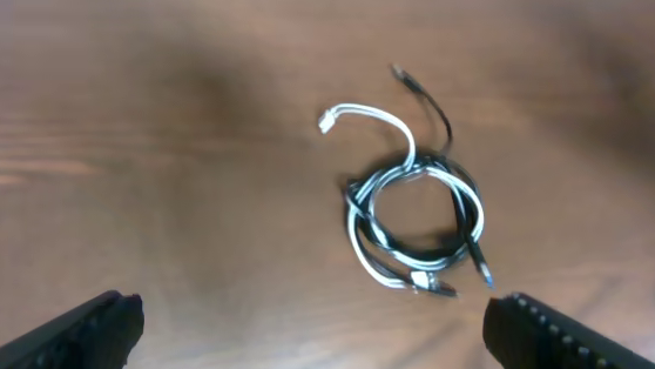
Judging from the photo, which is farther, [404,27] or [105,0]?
[404,27]

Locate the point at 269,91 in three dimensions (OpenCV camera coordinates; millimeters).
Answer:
(-56, -89, 360)

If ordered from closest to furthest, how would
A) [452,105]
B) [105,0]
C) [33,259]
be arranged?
[33,259]
[105,0]
[452,105]

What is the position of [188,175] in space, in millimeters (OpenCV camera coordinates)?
(-119, -8, 322)

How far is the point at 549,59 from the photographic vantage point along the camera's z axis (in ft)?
1.509

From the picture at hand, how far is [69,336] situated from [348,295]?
27.6 cm

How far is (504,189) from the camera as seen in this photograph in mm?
398

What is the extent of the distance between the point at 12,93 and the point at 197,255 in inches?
8.04

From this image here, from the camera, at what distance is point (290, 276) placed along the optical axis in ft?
1.059

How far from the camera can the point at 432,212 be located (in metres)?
0.371

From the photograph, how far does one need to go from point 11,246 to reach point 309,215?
0.758 feet

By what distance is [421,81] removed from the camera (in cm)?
40.6

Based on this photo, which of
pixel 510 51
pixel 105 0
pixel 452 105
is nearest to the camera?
pixel 105 0

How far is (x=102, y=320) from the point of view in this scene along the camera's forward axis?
0.272 feet

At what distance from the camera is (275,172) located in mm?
342

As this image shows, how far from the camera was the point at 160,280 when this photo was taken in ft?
0.975

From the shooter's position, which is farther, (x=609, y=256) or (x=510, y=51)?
(x=510, y=51)

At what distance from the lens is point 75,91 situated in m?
0.316

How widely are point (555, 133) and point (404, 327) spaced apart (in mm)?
280

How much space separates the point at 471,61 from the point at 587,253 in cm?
23.8

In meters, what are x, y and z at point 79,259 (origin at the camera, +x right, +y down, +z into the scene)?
(-0.191, 0.057, 0.286)

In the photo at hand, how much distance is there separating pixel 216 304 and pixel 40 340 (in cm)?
24.9
